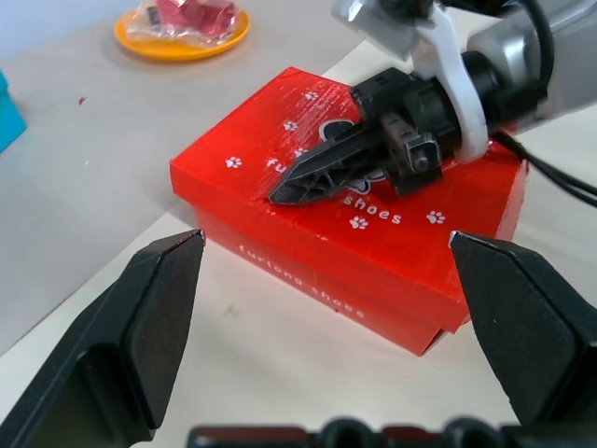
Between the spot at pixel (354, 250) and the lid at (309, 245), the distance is 0.031 meters.
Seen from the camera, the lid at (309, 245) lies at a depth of 0.228 meters.
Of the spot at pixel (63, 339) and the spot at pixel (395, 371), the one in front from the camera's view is the spot at pixel (63, 339).
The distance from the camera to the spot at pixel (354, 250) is 0.210 meters.
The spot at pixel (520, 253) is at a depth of 0.078 meters.
